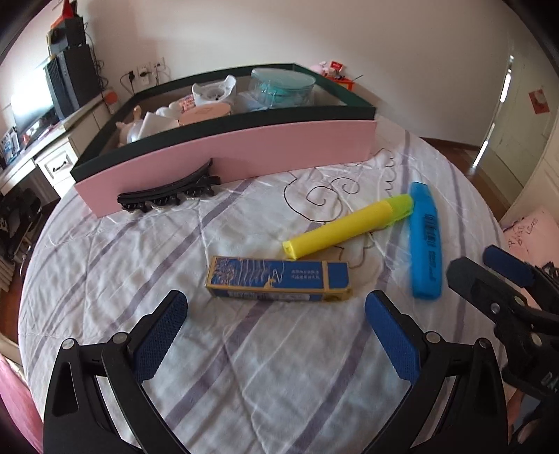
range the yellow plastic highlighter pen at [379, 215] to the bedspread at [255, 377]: 12.2 cm
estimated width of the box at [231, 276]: 2.2 cm
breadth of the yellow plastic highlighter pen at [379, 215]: 1.4 cm
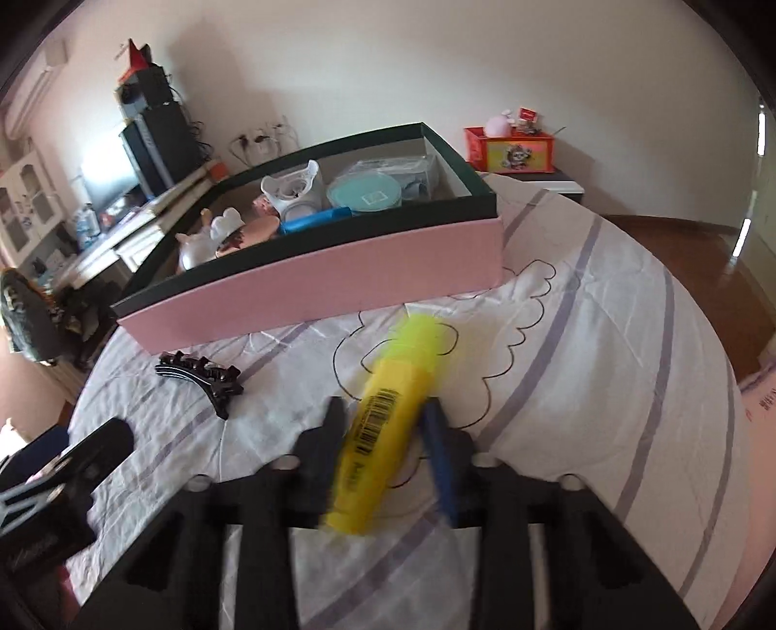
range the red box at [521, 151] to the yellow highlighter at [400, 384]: 118.1 cm
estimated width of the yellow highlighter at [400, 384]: 2.3 cm
